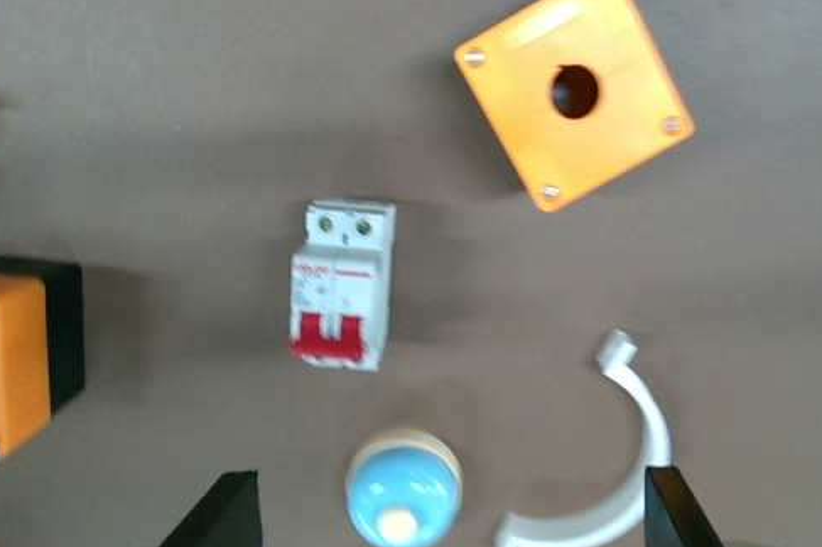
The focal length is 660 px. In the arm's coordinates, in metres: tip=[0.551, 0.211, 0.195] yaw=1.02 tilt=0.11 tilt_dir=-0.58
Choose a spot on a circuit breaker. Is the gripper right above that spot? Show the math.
Circuit breaker: at (340, 316)
Where the gripper would land: (472, 271)
Gap right in the image ≈ -0.057 m
Gap up in the image ≈ -0.001 m
Image right, in the arm's axes = (cos(yaw), sin(yaw)) = (cos(1.02), sin(1.02)) = (0.523, 0.852)
Image up, in the arm's axes = (-sin(yaw), cos(yaw)) = (-0.852, 0.523)
Move = gap right × image right + gap up × image up = -0.057 × (0.523, 0.852) + (-0.001) × (-0.852, 0.523) = (-0.029, -0.049) m
New position = tip + move = (0.551, 0.211) + (-0.029, -0.049) = (0.522, 0.162) m
Distance to move = √((-0.029)² + (-0.049)²) = 0.057 m
Lined up (within 0.02 m)? 0.057 ≥ 0.02, so no
